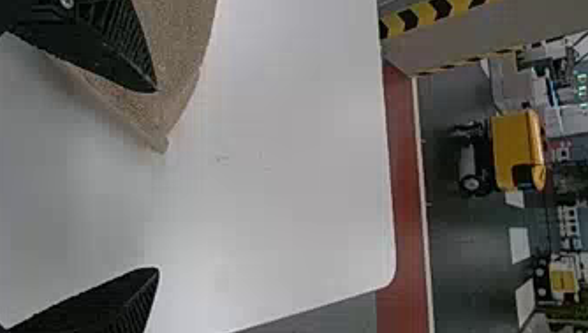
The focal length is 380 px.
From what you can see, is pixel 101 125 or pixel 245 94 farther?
pixel 245 94

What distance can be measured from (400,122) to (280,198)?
2.612 meters

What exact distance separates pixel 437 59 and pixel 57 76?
9.147 feet

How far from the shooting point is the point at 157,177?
0.268 metres

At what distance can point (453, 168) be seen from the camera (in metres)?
3.799

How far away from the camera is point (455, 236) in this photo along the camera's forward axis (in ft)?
11.596

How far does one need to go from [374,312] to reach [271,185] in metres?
1.970

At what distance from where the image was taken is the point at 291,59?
408 millimetres

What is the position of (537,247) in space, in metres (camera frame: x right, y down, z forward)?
(5.292, 1.758, 8.030)

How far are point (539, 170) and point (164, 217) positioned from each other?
3.952 m

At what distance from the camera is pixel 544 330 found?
22.279 feet

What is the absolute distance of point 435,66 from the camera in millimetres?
2772

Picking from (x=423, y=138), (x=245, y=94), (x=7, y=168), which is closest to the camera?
(x=7, y=168)

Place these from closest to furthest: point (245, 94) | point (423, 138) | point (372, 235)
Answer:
point (245, 94) < point (372, 235) < point (423, 138)

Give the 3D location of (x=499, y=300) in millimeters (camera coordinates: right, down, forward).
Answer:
(2564, 1673, 4624)

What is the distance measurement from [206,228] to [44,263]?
4.29 inches

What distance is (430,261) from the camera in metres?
2.954

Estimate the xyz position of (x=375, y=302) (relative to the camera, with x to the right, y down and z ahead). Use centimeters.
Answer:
(47.4, 78.4, 216.9)

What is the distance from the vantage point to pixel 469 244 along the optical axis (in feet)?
12.816

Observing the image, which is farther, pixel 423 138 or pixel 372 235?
pixel 423 138

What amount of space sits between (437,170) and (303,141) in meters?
3.237

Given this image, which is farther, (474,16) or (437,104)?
(437,104)

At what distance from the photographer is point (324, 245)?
407 mm
